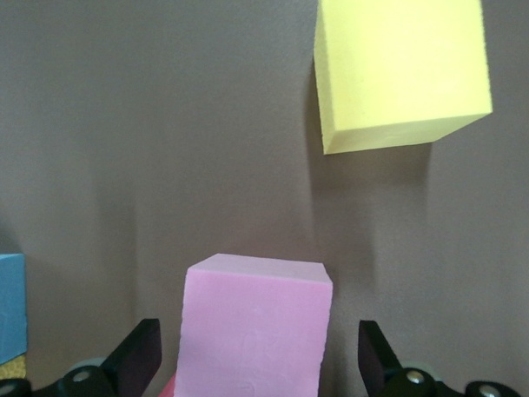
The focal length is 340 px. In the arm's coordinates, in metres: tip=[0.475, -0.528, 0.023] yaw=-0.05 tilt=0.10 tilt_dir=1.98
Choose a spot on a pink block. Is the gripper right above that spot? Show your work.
Pink block: pixel (255, 316)
Going straight down, the gripper lands at: (259, 339)
Gap right in the image ≈ 0.003 m
Gap up in the image ≈ 0.020 m
Image right, in the arm's axes = (cos(yaw), sin(yaw)) = (cos(-0.05), sin(-0.05)) = (0.999, -0.050)
Image up, in the arm's axes = (-sin(yaw), cos(yaw)) = (0.050, 0.999)
Move = gap right × image right + gap up × image up = 0.003 × (0.999, -0.050) + 0.020 × (0.050, 0.999) = (0.004, 0.020) m
Target = tip + move = (0.475, -0.528) + (0.004, 0.020) = (0.479, -0.508) m
Distance to move = √(0.004² + 0.020²) = 0.02040 m
Lined up (within 0.02 m)? 0.02040 ≥ 0.02, so no
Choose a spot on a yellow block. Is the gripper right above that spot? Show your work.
Yellow block: pixel (402, 69)
Going straight down, the gripper lands at: (259, 339)
Gap right in the image ≈ 0.063 m
Gap up in the image ≈ 0.117 m
Image right, in the arm's axes = (cos(yaw), sin(yaw)) = (cos(-0.05), sin(-0.05)) = (0.999, -0.050)
Image up, in the arm's axes = (-sin(yaw), cos(yaw)) = (0.050, 0.999)
Move = gap right × image right + gap up × image up = 0.063 × (0.999, -0.050) + 0.117 × (0.050, 0.999) = (0.069, 0.114) m
Target = tip + move = (0.475, -0.528) + (0.069, 0.114) = (0.544, -0.414) m
Distance to move = √(0.069² + 0.114²) = 0.133 m
Lined up (within 0.02 m)? 0.133 ≥ 0.02, so no
